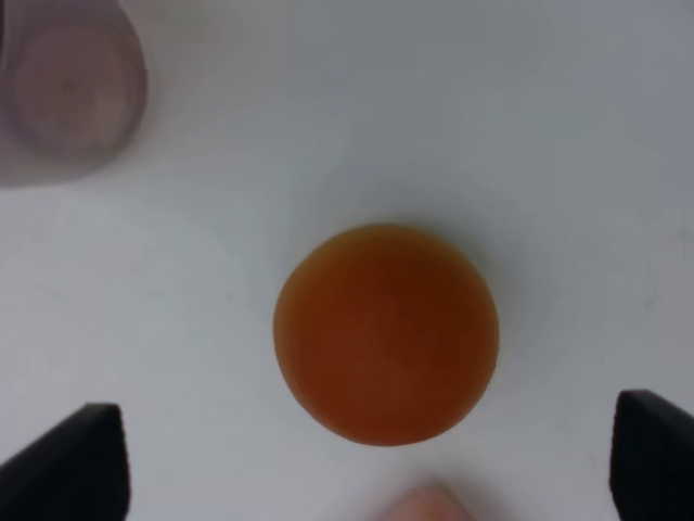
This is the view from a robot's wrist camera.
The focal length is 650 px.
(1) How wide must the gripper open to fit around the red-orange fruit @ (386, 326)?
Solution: Somewhere near 6.8 centimetres.
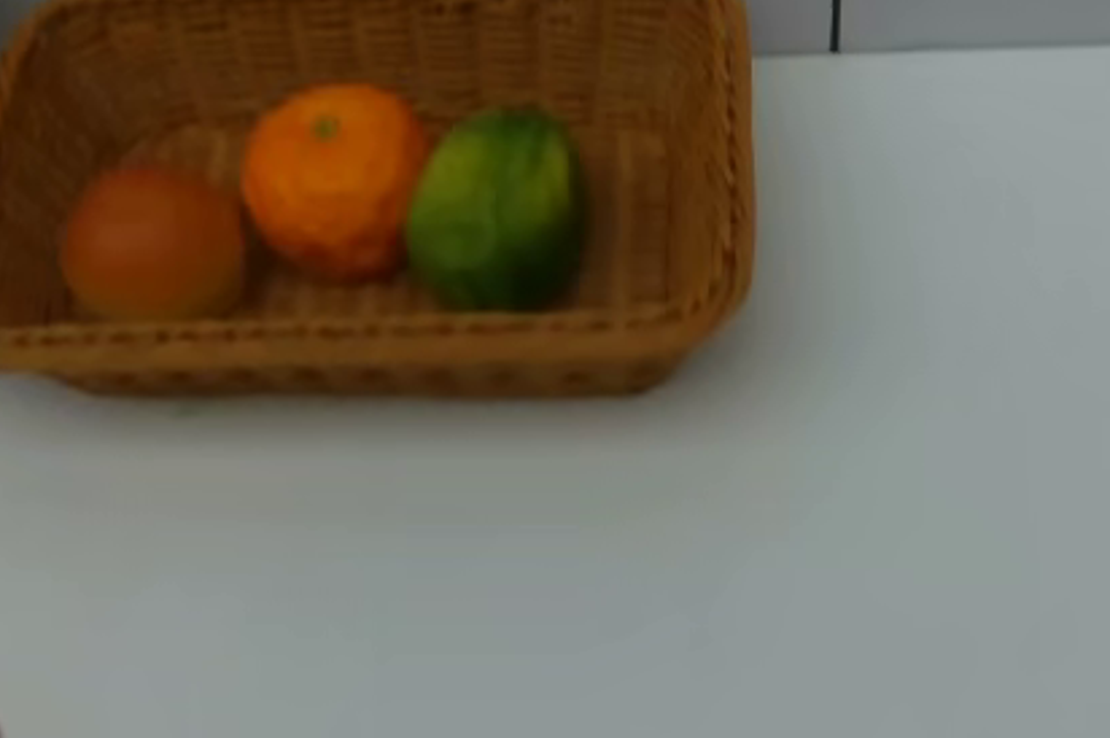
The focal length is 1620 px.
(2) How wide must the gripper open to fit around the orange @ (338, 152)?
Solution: Somewhere near 6.2 centimetres.
